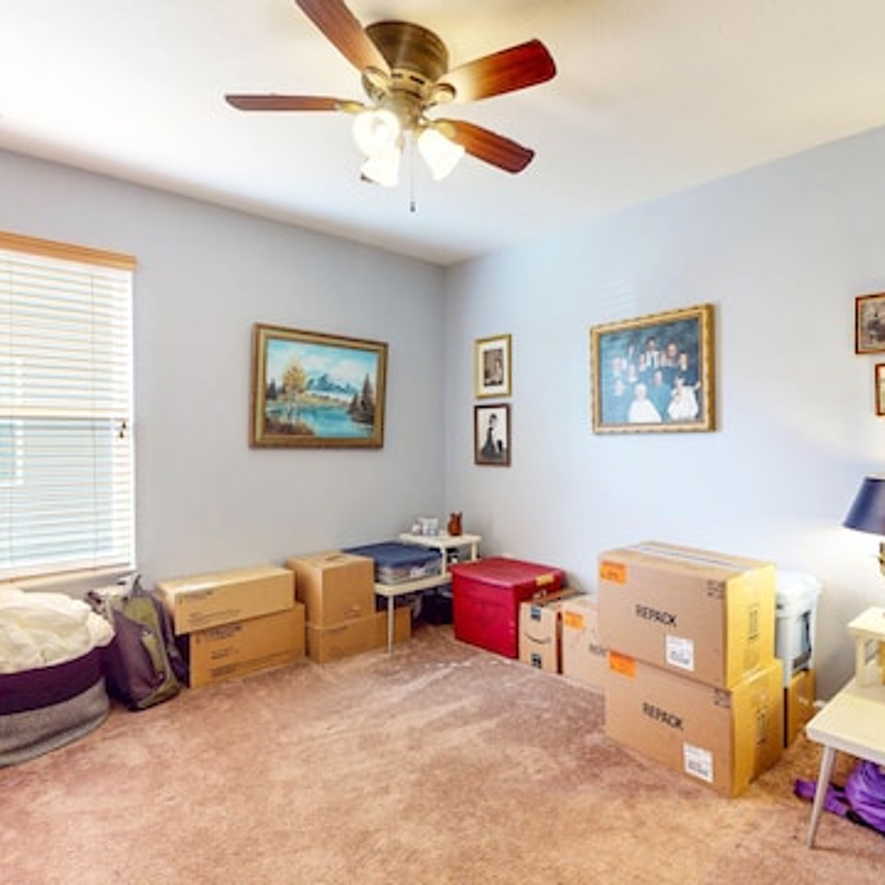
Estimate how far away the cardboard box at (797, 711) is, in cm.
247.0
